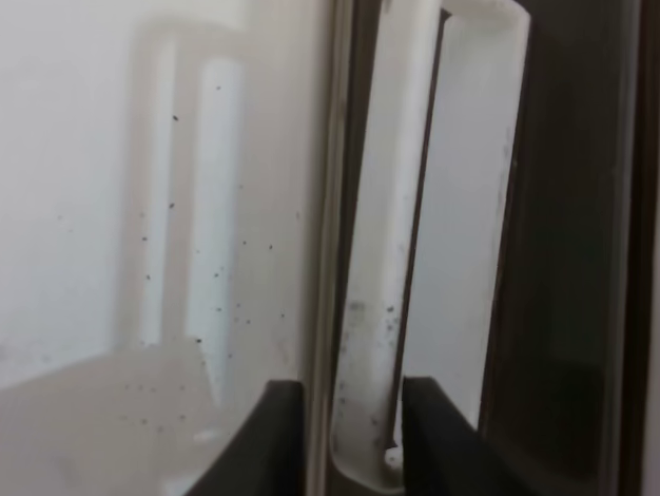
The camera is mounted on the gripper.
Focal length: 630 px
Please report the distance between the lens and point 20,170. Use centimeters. 11.6
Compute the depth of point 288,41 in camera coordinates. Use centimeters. 15.8
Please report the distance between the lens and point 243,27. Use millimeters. 149
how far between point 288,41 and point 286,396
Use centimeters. 9.2
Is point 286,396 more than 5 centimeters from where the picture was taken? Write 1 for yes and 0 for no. 1
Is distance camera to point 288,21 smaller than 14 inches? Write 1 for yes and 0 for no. 1
